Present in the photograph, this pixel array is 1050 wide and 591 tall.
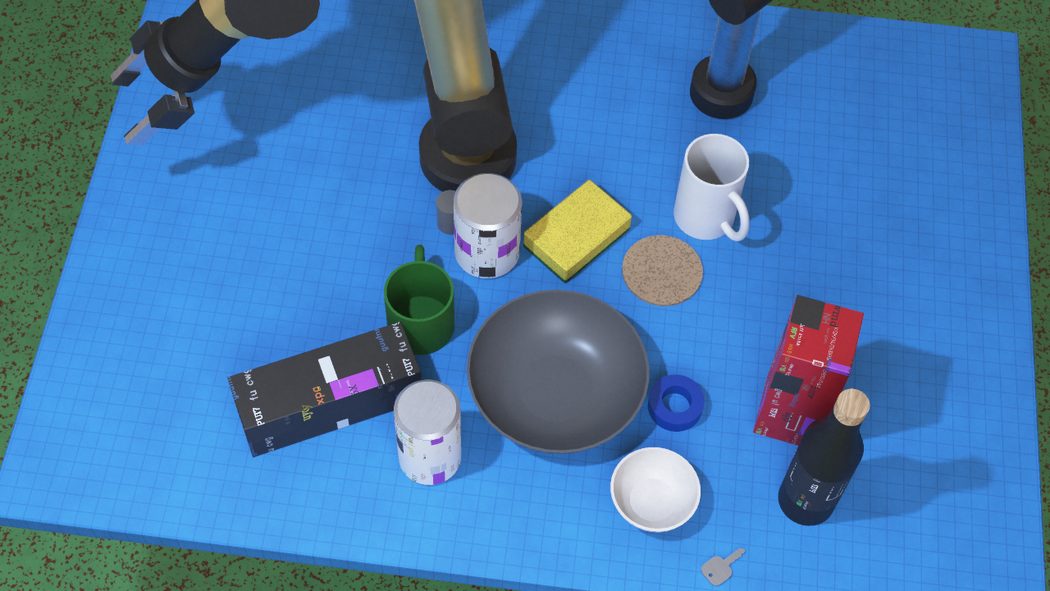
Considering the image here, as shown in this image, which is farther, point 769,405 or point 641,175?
point 641,175

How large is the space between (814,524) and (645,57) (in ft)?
2.065

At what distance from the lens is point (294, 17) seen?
144.3cm

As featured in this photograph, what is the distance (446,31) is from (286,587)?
1.203m

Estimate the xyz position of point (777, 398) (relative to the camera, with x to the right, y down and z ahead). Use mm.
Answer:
(257, 105, 1573)

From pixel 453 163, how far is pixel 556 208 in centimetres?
13.1

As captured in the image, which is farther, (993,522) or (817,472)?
(993,522)

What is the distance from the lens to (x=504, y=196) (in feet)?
5.454

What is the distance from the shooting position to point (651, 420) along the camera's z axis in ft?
5.437

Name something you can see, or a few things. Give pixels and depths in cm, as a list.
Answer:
- mug (708, 201): 170.4 cm
- box (808, 368): 150.3 cm

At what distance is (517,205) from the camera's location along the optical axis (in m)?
1.657

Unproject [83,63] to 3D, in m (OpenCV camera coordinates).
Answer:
(-0.850, -0.446, 2.968)

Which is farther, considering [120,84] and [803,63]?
[803,63]

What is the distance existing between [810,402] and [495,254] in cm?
37.8

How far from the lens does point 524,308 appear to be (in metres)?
1.679

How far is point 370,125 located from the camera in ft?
6.031

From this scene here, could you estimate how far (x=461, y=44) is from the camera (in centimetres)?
158.1

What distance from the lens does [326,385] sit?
158.9 cm
